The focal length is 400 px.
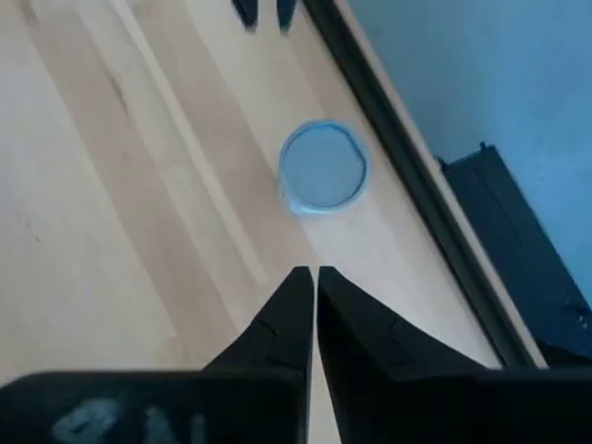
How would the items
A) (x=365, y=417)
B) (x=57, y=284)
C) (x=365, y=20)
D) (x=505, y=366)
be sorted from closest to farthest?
(x=365, y=417) → (x=57, y=284) → (x=505, y=366) → (x=365, y=20)

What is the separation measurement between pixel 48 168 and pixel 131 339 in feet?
0.566

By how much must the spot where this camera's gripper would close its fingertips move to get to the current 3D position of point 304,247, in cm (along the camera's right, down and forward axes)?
(0.4, 0.5, 25.4)

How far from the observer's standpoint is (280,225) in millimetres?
363

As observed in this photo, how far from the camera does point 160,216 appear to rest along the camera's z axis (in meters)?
0.354

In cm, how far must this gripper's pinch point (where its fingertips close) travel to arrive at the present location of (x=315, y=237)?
25.6

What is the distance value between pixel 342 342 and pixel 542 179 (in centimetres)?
146.6

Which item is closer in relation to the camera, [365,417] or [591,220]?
[365,417]

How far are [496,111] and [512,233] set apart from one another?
706 millimetres

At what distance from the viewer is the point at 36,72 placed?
35.1 centimetres

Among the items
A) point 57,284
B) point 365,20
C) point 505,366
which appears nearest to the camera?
point 57,284

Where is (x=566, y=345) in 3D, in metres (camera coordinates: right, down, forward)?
(0.489, 0.225, 0.754)

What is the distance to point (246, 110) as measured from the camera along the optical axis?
367mm

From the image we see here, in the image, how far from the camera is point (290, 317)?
0.073 m

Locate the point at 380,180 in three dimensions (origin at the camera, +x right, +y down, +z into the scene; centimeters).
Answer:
(7.7, -3.8, 37.3)

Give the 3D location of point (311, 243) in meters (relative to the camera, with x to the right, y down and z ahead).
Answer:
(0.013, 0.019, 0.364)

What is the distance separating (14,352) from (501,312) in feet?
1.410

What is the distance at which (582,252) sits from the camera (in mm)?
1311

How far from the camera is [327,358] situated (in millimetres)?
86

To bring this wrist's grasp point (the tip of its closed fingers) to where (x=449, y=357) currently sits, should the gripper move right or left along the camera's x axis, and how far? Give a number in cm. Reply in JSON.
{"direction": "right", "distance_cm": 2.1}

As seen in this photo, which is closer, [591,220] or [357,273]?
[357,273]

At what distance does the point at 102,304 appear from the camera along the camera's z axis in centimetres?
34.4

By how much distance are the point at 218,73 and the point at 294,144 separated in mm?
132

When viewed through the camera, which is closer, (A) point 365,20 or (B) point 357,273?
(B) point 357,273

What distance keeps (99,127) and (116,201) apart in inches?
2.78

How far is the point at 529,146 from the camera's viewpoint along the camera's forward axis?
1315mm

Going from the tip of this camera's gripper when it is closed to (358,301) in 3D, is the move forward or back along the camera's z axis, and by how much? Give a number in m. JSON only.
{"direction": "back", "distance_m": 0.027}
